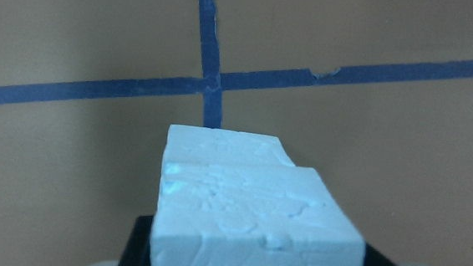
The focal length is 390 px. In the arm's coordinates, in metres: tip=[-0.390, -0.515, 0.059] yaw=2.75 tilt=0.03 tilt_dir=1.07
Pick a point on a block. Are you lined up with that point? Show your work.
Block: pixel (241, 226)
Going straight down, the gripper lands at: (237, 232)
Error right in the image ≈ -0.001 m
Error up in the image ≈ 0.020 m
Image right, in the arm's axes = (cos(yaw), sin(yaw)) = (cos(2.75), sin(2.75)) = (-0.924, 0.382)
Image up, in the arm's axes = (-sin(yaw), cos(yaw)) = (-0.382, -0.924)
Move = error right × image right + error up × image up = -0.001 × (-0.924, 0.382) + 0.020 × (-0.382, -0.924) = (-0.007, -0.019) m
Target = tip + move = (-0.390, -0.515) + (-0.007, -0.019) = (-0.397, -0.534) m
Distance to move = √((-0.007)² + (-0.019)²) = 0.02025 m
Lined up (within 0.02 m)? 0.02025 ≥ 0.02, so no
